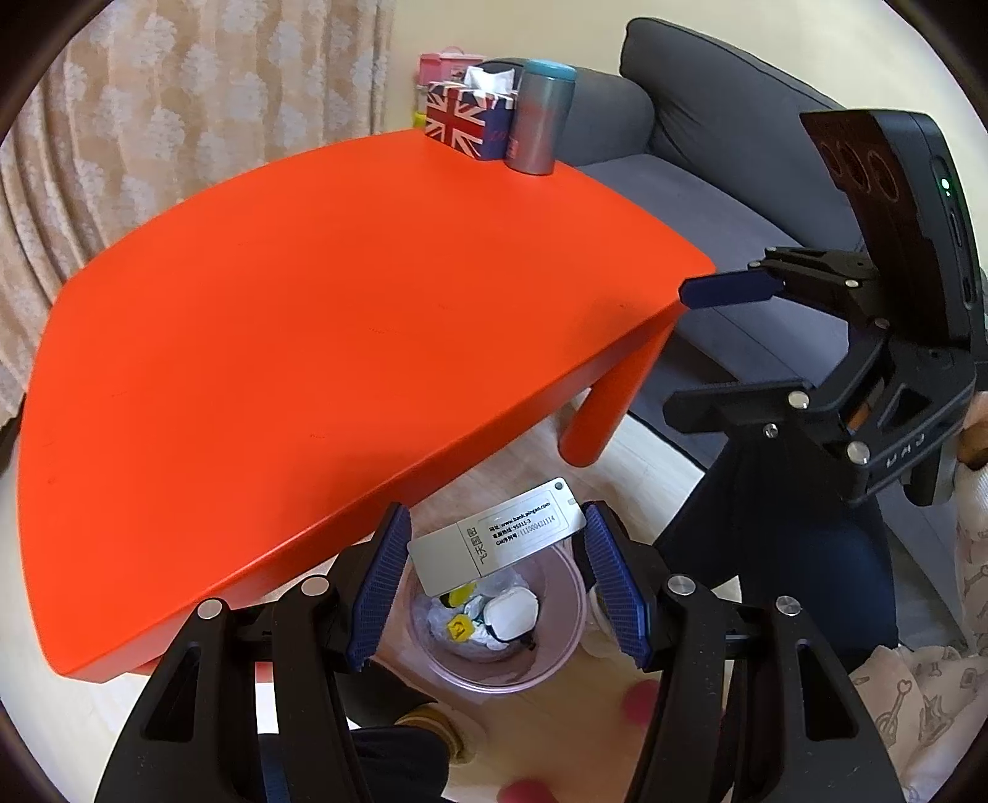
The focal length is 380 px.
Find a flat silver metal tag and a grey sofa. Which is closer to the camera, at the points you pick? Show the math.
Flat silver metal tag: pixel (451, 550), depth ≈ 11.3 cm
Grey sofa: pixel (711, 204), depth ≈ 61.8 cm
Depths: 11.3 < 61.8
Closer to the camera: flat silver metal tag
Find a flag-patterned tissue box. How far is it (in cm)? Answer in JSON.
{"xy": [460, 121], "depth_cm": 40.2}
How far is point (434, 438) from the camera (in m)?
0.20
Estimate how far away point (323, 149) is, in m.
0.42
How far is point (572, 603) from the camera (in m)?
0.42
